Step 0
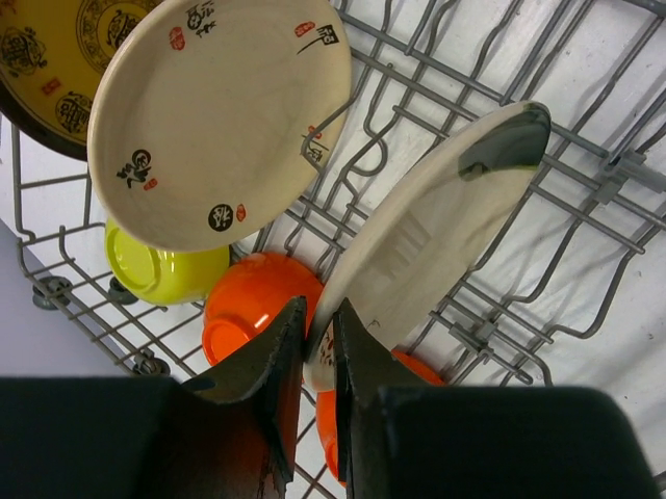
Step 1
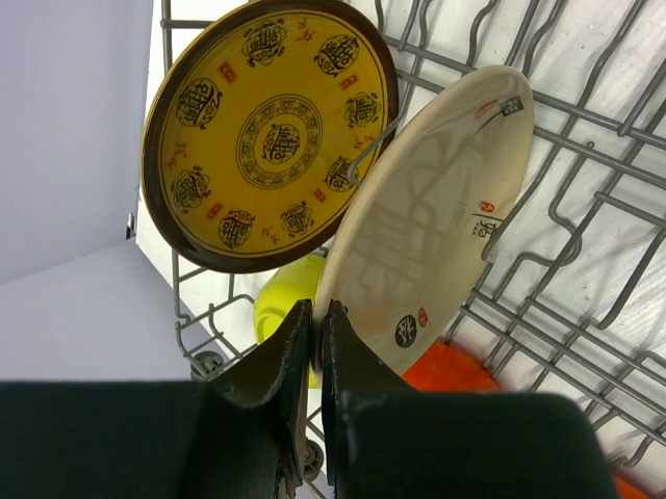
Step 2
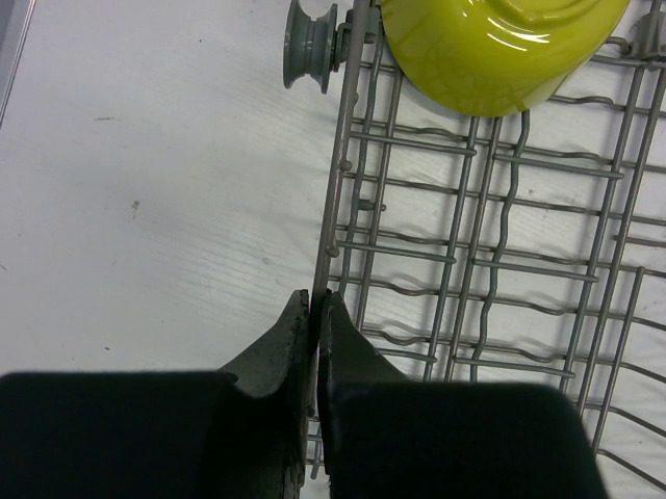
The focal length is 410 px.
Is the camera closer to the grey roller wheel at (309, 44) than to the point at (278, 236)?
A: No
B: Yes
B
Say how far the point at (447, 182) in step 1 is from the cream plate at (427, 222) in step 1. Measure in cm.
2.0 centimetres
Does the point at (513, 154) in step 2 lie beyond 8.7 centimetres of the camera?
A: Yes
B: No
A
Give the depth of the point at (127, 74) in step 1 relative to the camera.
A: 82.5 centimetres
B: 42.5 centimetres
B
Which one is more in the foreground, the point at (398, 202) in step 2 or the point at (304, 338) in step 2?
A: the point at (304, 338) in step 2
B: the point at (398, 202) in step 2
A
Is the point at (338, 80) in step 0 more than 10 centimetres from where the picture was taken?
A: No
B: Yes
B
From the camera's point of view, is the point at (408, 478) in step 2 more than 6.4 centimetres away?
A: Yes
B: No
B
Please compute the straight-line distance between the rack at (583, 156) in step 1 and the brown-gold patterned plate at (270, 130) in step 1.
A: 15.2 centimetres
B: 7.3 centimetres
A
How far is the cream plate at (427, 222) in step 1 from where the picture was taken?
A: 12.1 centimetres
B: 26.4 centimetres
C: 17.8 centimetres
C
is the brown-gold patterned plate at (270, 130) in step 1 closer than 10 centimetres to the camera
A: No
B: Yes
A
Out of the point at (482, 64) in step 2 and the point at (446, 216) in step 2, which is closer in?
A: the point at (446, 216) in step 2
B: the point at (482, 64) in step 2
B
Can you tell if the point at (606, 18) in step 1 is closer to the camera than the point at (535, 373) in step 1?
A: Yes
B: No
A
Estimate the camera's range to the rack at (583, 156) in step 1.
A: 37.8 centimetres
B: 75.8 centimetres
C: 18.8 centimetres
C
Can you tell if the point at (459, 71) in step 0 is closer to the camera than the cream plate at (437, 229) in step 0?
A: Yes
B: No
B
